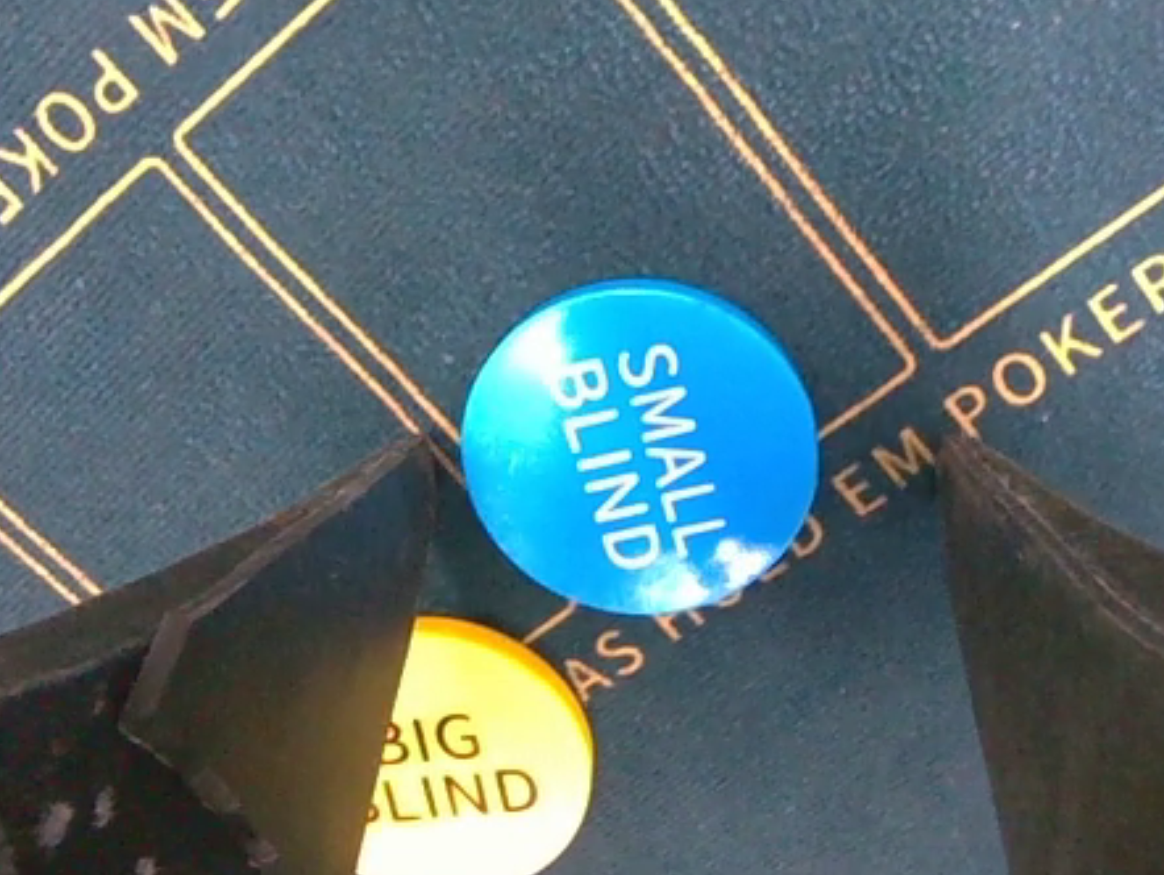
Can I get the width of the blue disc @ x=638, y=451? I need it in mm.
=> 50 mm
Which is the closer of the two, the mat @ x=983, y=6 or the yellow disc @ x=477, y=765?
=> The mat
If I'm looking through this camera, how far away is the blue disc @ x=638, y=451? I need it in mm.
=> 144 mm
